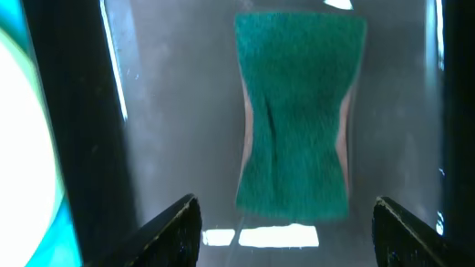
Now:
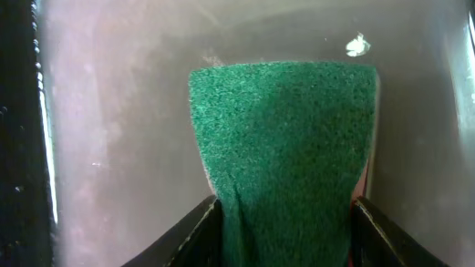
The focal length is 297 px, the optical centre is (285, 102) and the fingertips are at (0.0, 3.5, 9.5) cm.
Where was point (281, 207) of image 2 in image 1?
[295, 104]
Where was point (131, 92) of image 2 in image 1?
[178, 20]
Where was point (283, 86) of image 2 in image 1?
[302, 30]
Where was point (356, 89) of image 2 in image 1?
[351, 34]
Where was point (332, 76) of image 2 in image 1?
[335, 24]
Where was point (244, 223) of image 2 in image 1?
[271, 118]
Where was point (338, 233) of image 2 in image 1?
[333, 124]
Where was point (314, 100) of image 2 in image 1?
[323, 41]
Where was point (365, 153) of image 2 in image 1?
[352, 76]
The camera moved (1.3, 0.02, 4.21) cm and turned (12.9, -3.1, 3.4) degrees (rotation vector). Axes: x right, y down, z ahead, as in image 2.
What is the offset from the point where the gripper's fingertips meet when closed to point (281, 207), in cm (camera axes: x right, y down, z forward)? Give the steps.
In image 1: (295, 104)
Lens distortion: small
Without the rotation = (295, 104) rotated by (-12.9, 3.1, -3.4) degrees = (314, 171)
Shift in y = 171 - 207 = -36 px
Pixels from centre = 171 - 102 = 69 px
Depth = (focal length × move down - pixels from centre × move ahead) / shift = (297 × 0.02 - 69 × 4.21) / (-36) = (5.94 - 290.49) / (-36) = -284.55 / (-36) = 7.9 cm
Right of the camera = (x - centre x) × depth / focal length = (281 - 285) × 7.9 / 297 = -0.1 cm
Down from the camera = (y - centre y) × depth / focal length = (207 - 102) × 7.9 / 297 = 2.8 cm
From the fingertips = (right, down, depth) - fingertips = (-0.1, 2.8, 7.9) - (0.0, 3.5, 9.5) = (-0.1, -0.7, -1.6) cm
Would closing now pinch that exact spot? maybe
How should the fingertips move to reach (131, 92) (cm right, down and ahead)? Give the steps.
In image 1: (178, 20)
Lens distortion: small
Without the rotation = (178, 20) rotated by (-12.9, 3.1, -3.4) degrees = (197, 95)
Shift in x = 197 - 131 = 66 px
Pixels from centre = 197 - 285 = -88 px
Depth = (focal length × move right - pixels from centre × move ahead) / shift = (297 × 1.3 - (-88) × 4.21) / 66 = (386.1 - (-370.48)) / 66 = 756.58 / 66 = 11.5 cm
Right of the camera = (x - centre x) × depth / focal length = (131 - 285) × 11.5 / 297 = -6.0 cm
Down from the camera = (y - centre y) × depth / focal length = (92 - 102) × 11.5 / 297 = -0.4 cm
From the fingertips = (right, down, depth) - fingertips = (-6.0, -0.4, 11.5) - (0.0, 3.5, 9.5) = (-6.0, -3.9, 2.0) cm
Would closing now pinch that exact spot? no
